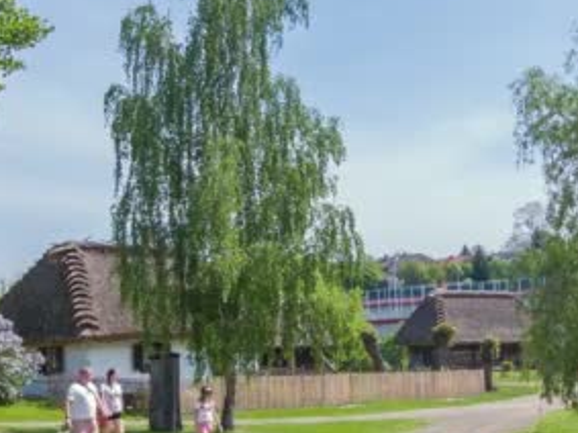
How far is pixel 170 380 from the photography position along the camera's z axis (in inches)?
1222

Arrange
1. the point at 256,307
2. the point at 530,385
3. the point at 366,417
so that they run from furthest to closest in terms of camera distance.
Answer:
the point at 530,385 > the point at 366,417 > the point at 256,307

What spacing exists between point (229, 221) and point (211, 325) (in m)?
2.88

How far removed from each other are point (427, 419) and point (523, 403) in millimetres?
12067

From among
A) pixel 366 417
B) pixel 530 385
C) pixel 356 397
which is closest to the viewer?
pixel 366 417

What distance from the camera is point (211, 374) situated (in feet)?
110

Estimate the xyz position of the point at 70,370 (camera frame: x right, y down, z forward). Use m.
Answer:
(-8.32, 5.88, 44.85)

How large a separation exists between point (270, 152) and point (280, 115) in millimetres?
1094

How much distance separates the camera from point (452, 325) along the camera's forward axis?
69.5 metres

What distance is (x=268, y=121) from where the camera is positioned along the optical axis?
3074 cm

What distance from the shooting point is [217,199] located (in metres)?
28.8

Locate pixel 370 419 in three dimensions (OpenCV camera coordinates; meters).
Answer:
(2.73, 6.79, 39.09)

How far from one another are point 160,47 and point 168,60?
0.38 meters

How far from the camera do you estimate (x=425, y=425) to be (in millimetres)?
36367

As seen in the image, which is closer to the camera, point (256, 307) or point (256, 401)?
point (256, 307)

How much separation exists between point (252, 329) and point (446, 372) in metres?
29.1

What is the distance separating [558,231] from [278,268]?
7.00 meters

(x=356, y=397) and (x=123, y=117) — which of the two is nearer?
(x=123, y=117)

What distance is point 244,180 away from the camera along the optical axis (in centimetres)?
3010

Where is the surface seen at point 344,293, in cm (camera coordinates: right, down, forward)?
(149, 207, 3169)

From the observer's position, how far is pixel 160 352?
105ft

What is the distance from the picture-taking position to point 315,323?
30581 mm

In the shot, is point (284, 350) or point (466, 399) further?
point (466, 399)
